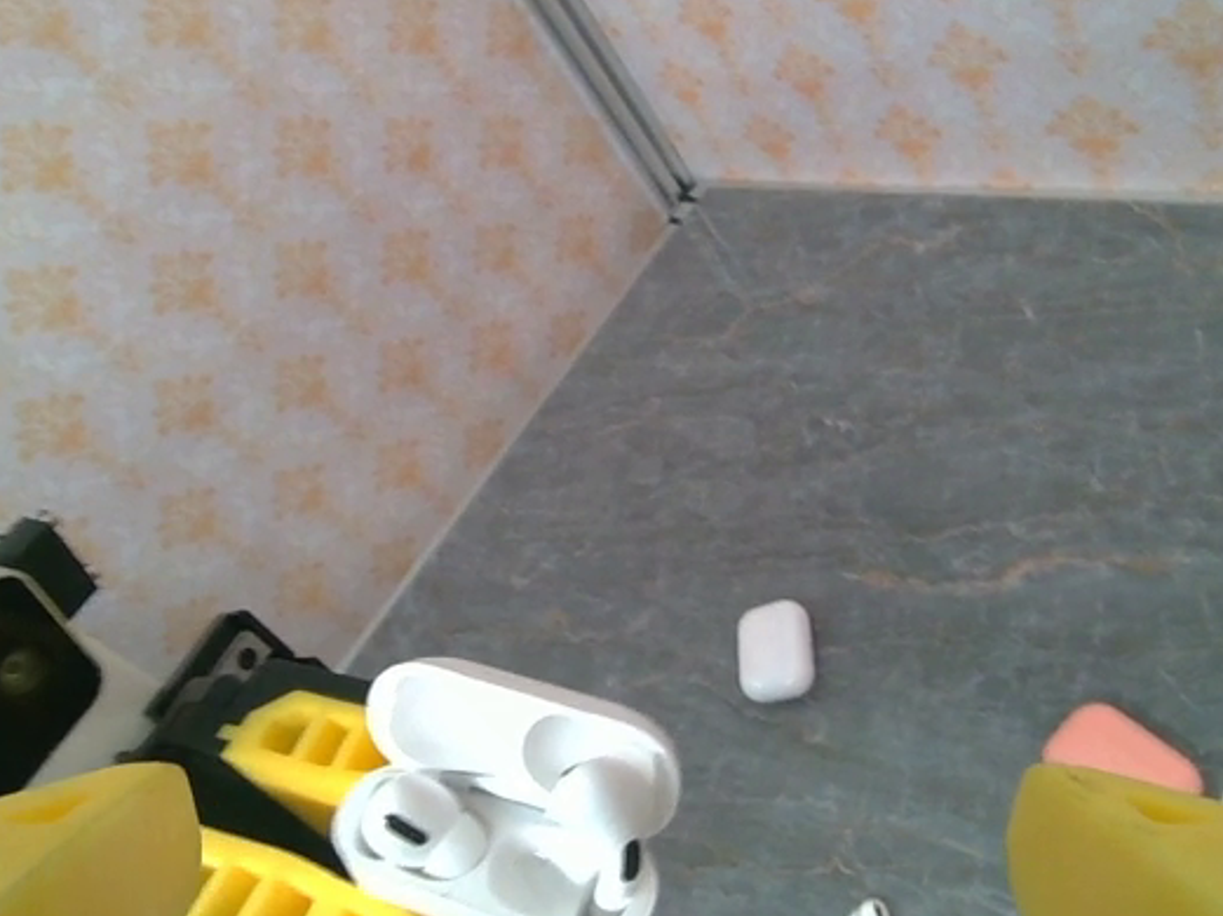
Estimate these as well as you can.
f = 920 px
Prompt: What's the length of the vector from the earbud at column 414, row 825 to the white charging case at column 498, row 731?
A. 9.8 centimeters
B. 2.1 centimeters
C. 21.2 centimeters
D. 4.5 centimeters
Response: B

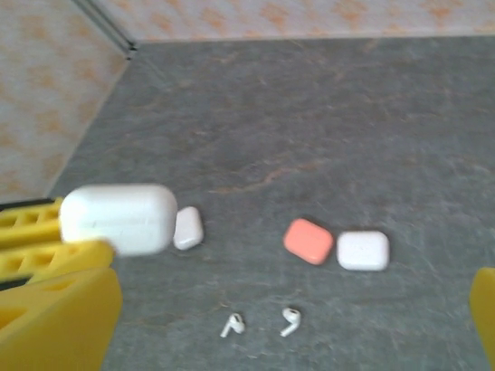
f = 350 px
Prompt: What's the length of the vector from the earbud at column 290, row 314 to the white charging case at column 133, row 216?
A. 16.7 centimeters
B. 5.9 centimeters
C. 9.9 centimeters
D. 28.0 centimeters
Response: D

